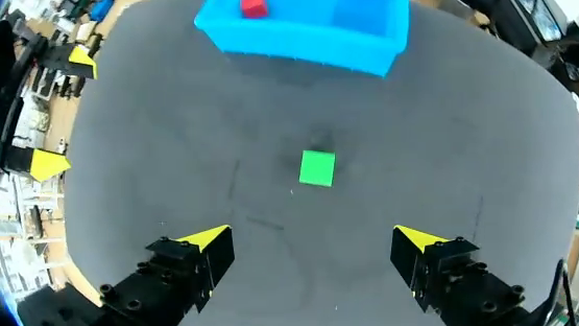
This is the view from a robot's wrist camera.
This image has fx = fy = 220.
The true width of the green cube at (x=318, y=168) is 0.029 meters.
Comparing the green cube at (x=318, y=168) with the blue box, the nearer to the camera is the green cube.
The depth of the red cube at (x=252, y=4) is 0.227 meters.
